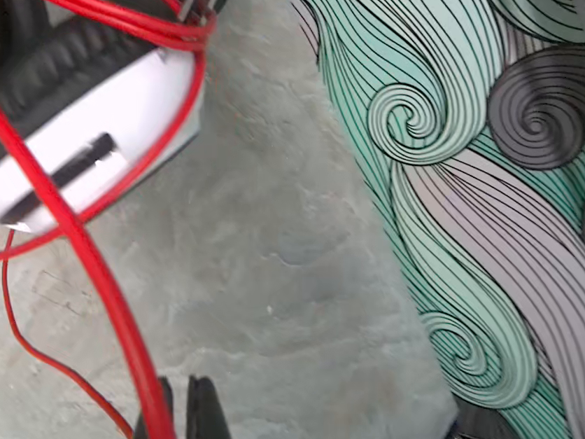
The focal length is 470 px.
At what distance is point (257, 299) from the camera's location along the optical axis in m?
0.583

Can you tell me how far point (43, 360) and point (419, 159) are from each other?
1.752 ft

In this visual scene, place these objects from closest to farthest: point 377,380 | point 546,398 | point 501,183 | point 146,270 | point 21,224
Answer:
point 21,224, point 146,270, point 501,183, point 377,380, point 546,398

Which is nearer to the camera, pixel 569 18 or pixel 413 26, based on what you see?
pixel 569 18

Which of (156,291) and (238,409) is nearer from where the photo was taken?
(156,291)

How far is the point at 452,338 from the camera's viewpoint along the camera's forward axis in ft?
2.676

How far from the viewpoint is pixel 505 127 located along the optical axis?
2.075 feet

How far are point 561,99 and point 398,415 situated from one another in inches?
16.89

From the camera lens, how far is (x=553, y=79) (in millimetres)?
581

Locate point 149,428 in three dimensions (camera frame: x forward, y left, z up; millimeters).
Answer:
(79, 24, -31)

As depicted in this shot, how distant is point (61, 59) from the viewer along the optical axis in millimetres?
135

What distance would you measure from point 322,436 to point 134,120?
1.848 ft

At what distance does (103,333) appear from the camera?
0.442 metres

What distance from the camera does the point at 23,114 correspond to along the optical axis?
0.443 feet

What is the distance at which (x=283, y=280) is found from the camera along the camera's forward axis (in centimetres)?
61.7

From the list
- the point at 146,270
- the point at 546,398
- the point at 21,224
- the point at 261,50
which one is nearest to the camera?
the point at 21,224

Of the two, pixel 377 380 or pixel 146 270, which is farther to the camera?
pixel 377 380

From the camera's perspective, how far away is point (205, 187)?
1.772ft

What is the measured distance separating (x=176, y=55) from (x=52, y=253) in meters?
0.324

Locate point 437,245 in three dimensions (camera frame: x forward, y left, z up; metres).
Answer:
(0.760, -0.193, -0.027)

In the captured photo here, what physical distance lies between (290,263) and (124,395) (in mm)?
254

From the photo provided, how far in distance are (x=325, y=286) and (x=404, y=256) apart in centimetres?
17.8

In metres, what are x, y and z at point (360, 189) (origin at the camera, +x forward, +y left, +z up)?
(0.741, -0.092, 0.046)
